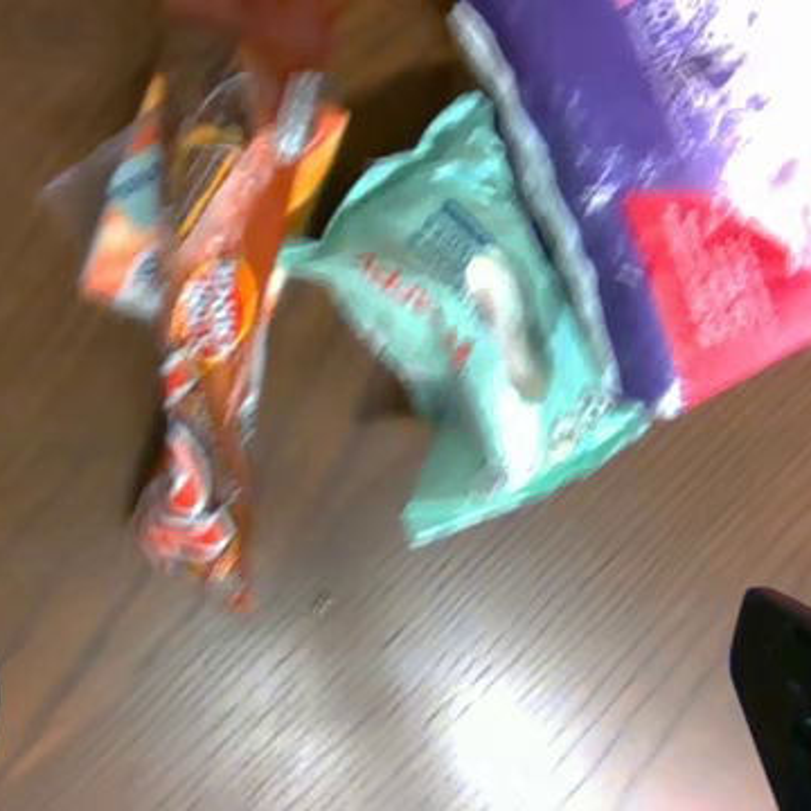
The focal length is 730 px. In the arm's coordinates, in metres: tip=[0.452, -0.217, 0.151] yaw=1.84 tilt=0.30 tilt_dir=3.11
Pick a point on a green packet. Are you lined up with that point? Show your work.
Green packet: at (426, 260)
Going straight down, the gripper lands at: (301, 439)
Offset right in the image ≈ 0.033 m
Offset up in the image ≈ 0.058 m
Image right, in the arm's axes = (cos(yaw), sin(yaw)) = (cos(1.84), sin(1.84)) = (-0.266, 0.964)
Image up, in the arm's axes = (-sin(yaw), cos(yaw)) = (-0.964, -0.266)
Move = offset right * image right + offset up * image up = 0.033 * (-0.266, 0.964) + 0.058 * (-0.964, -0.266) = (-0.065, 0.016) m
Goal = tip + move = (0.452, -0.217) + (-0.065, 0.016) = (0.387, -0.201) m
Distance to move = sqrt((-0.065)^2 + 0.016^2) = 0.067 m
Lined up (within 0.02 m)? 0.067 >= 0.02, so no
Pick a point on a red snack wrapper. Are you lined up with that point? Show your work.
Red snack wrapper: at (246, 46)
Going straight down, the gripper lands at: (301, 439)
Offset right in the image ≈ -0.016 m
Offset up in the image ≈ 0.108 m
Image right, in the arm's axes = (cos(yaw), sin(yaw)) = (cos(1.84), sin(1.84)) = (-0.266, 0.964)
Image up, in the arm's axes = (-sin(yaw), cos(yaw)) = (-0.964, -0.266)
Move = offset right * image right + offset up * image up = -0.016 * (-0.266, 0.964) + 0.108 * (-0.964, -0.266) = (-0.100, -0.044) m
Goal = tip + move = (0.452, -0.217) + (-0.100, -0.044) = (0.352, -0.261) m
Distance to move = sqrt((-0.100)^2 + (-0.044)^2) = 0.109 m
Lined up (within 0.02 m)? 0.109 >= 0.02, so no
